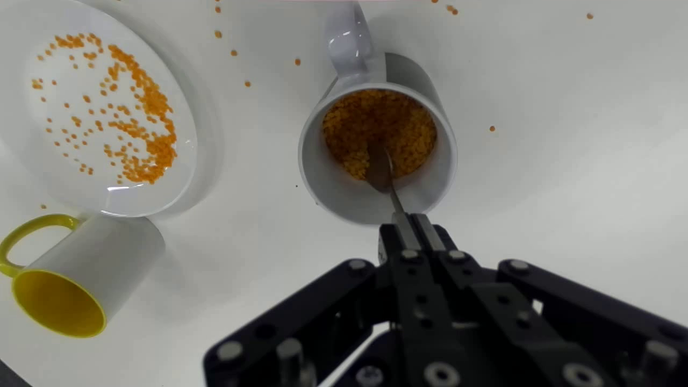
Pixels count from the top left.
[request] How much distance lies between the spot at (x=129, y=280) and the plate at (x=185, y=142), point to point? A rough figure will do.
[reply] Approximately 139 millimeters.
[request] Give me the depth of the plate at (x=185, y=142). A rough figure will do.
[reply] About 330 millimeters from the camera.
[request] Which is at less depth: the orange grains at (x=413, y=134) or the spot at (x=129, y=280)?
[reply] The orange grains at (x=413, y=134) is nearer the lens.
